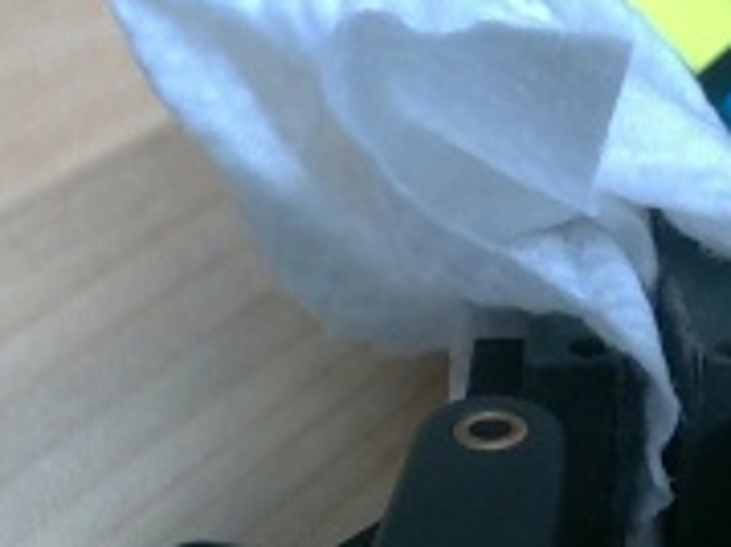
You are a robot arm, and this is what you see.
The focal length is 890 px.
Input: Please tell me the depth of point [296, 197] as seen from the camera. (in millimetres)
Output: ~89 millimeters.
Input: Range to the white wipe at [451, 120] in millimetres?
Output: ~78 millimeters.
